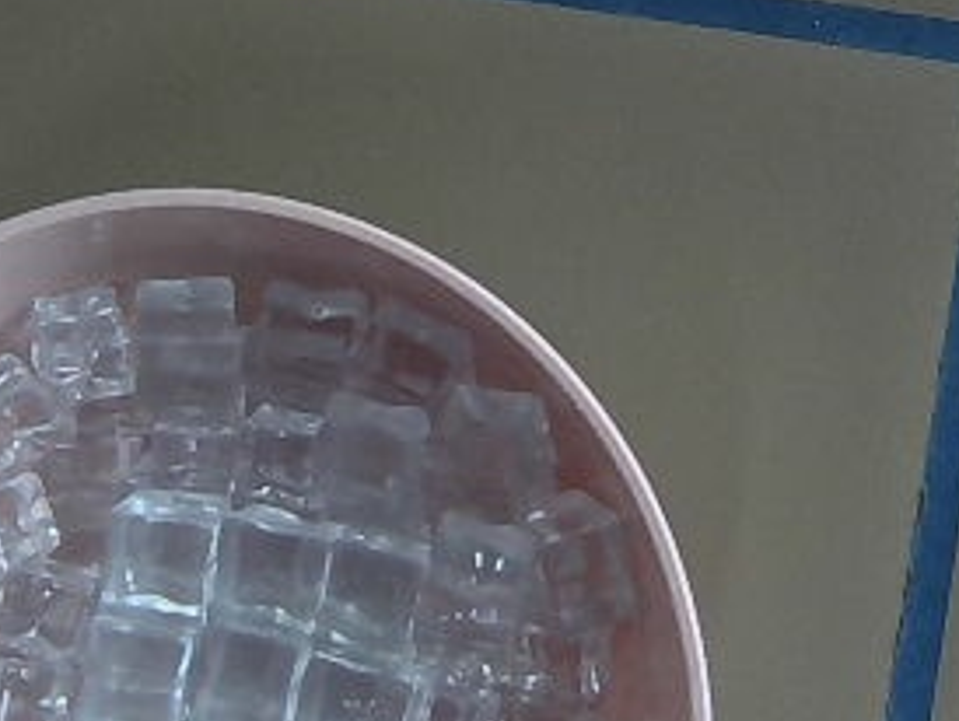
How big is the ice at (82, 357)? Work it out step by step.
True size ≈ 2.4 cm
Edges: (71, 291), (89, 398)
Size in pixels = sqrt((89 - 71)^2 + (398 - 291)^2) = 109 px
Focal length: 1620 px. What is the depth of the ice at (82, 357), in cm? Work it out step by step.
Depth = focal length * true size / size in pixels = 1620 * 2.4 / 109 = 35.7 cm
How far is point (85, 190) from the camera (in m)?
0.414
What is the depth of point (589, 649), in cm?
34.6
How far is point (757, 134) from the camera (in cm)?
39.4
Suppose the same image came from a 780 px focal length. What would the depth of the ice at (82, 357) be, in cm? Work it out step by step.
Depth = focal length * true size / size in pixels = 780 * 2.4 / 109 = 17.2 cm
